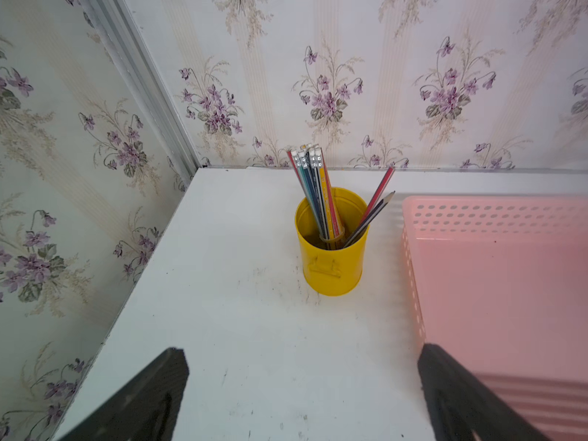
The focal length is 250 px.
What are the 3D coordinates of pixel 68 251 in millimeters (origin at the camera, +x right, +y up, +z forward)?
(-316, -41, 360)

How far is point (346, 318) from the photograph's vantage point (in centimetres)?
33.2

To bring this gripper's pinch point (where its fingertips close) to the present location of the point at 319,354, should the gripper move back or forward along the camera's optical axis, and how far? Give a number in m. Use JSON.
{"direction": "forward", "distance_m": 0.215}

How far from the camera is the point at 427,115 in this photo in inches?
17.49

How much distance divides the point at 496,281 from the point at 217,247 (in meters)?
0.424

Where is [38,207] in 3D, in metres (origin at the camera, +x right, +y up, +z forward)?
(-0.323, 0.016, 0.325)

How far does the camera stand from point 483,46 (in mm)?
362

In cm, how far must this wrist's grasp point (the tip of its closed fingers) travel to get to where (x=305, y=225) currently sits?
24.2

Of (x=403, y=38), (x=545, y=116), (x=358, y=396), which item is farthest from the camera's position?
(x=545, y=116)

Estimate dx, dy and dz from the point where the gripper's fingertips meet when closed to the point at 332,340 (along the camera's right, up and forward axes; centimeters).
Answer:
(4.5, -9.6, 22.2)

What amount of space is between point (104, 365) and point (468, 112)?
2.211 feet

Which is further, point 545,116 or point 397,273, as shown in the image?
point 545,116

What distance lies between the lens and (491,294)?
322 millimetres

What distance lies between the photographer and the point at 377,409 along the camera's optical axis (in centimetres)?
27.0

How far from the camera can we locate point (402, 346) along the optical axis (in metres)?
0.302

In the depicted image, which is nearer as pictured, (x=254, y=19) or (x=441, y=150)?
(x=254, y=19)

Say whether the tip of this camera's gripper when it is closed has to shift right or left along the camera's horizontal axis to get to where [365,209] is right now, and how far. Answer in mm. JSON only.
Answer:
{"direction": "right", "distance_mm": 83}

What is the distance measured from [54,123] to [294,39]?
1.181 feet

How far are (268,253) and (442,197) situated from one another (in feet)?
0.887

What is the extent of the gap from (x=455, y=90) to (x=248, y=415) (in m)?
0.543

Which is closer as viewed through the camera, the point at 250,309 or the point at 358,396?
the point at 358,396

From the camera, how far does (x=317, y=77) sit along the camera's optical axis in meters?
0.434

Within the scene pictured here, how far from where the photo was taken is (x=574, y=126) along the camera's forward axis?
40.7 centimetres

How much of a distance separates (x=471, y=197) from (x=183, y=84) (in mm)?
529

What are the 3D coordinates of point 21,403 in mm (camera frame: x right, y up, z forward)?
(-328, -208, 314)

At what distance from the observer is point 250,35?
0.407 metres

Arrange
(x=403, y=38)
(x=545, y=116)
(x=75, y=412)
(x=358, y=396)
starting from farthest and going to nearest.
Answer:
(x=545, y=116), (x=403, y=38), (x=75, y=412), (x=358, y=396)
